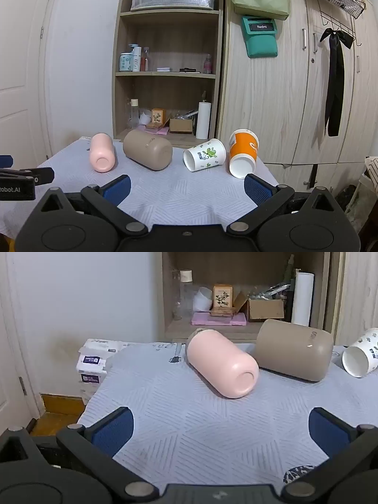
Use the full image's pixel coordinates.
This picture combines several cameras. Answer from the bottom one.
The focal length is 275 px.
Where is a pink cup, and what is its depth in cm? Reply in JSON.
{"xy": [222, 365], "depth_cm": 33.4}
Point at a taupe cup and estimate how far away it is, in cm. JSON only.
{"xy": [295, 350], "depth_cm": 36.8}
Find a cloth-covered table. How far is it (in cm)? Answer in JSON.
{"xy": [214, 435], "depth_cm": 27.8}
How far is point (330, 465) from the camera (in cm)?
6.9
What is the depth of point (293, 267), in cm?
98.0
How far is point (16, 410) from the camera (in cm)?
111.2
